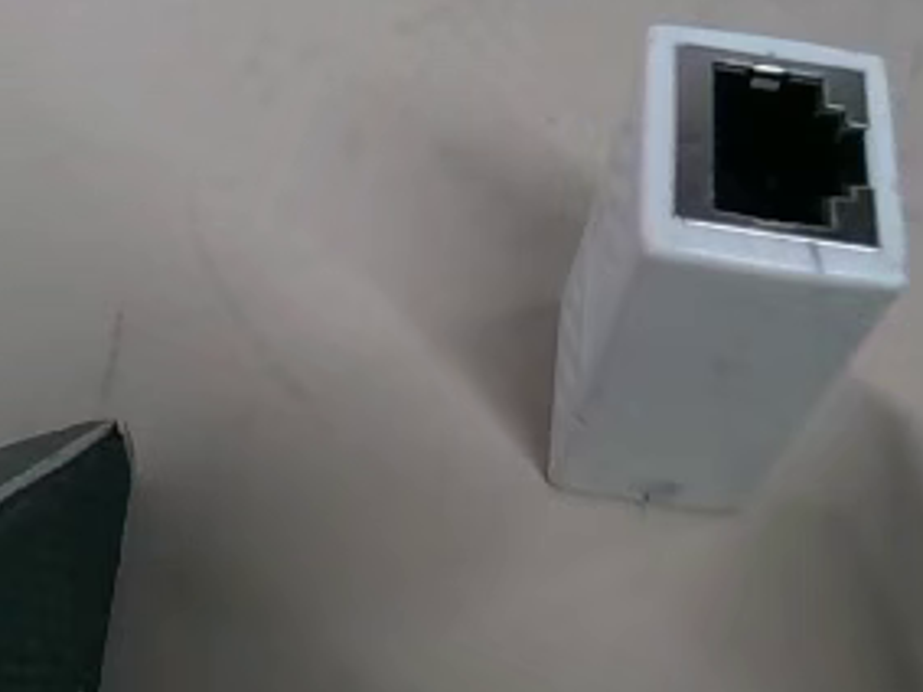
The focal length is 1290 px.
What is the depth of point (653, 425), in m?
0.095
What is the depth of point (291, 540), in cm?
10.2
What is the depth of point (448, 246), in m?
0.116
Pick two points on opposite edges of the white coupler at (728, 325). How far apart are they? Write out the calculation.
True size ≈ 3.7 cm
Endpoints: (704, 509), (767, 37)
Size in the image = √((767 - 704)² + (509 - 37)²) = 476 px
